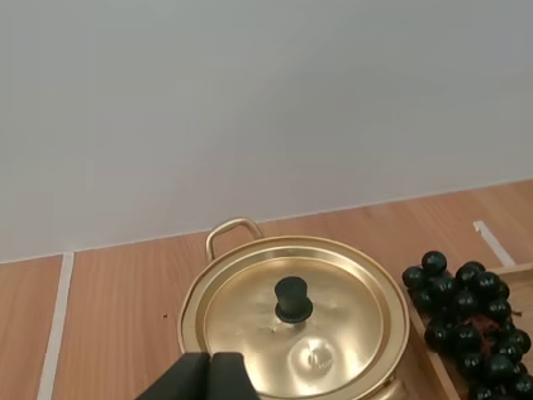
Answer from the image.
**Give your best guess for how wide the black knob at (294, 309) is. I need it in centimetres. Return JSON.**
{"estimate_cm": 2.3}

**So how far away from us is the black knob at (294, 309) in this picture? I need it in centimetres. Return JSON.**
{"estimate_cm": 35.2}

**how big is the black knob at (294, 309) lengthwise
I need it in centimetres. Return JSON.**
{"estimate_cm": 3.4}

